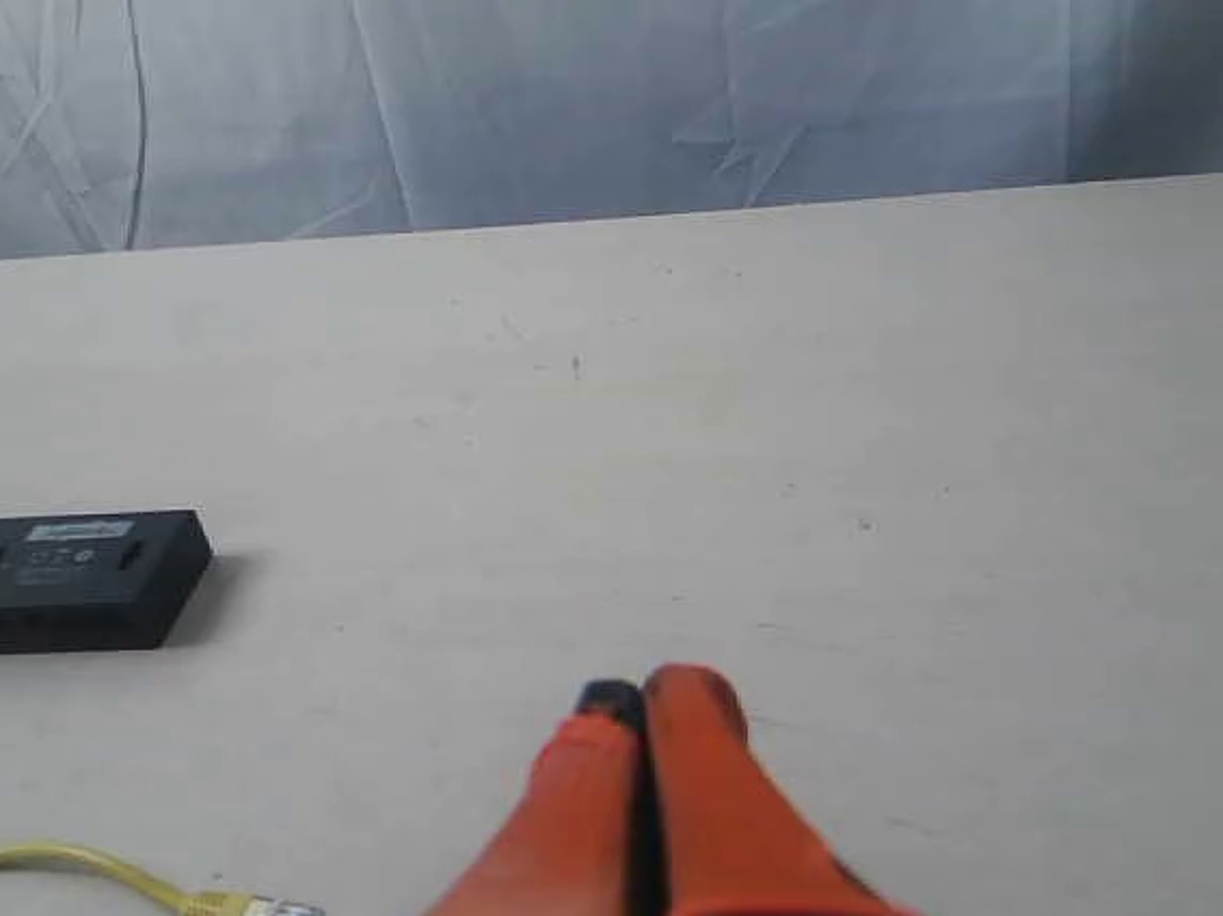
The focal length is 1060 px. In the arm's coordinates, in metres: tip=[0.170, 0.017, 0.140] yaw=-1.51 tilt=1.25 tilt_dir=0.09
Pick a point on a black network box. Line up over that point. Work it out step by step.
Black network box: at (78, 575)
Where the gripper would land: below the picture
Gap right in the picture ≈ -0.210 m
Gap up in the picture ≈ 0.208 m
Picture right, in the arm's axes = (cos(yaw), sin(yaw)) = (cos(-1.51), sin(-1.51)) = (0.061, -0.998)
Picture up, in the arm's axes = (-sin(yaw), cos(yaw)) = (0.998, 0.061)
Move = gap right · picture right + gap up · picture up = -0.210 · (0.061, -0.998) + 0.208 · (0.998, 0.061) = (0.195, 0.222) m
Goal = tip + move = (0.170, 0.017) + (0.195, 0.222) = (0.365, 0.239) m
Distance to move = √(0.195² + 0.222²) = 0.295 m
Lined up to begin with (within 0.02 m)? 0.295 ≥ 0.02, so no
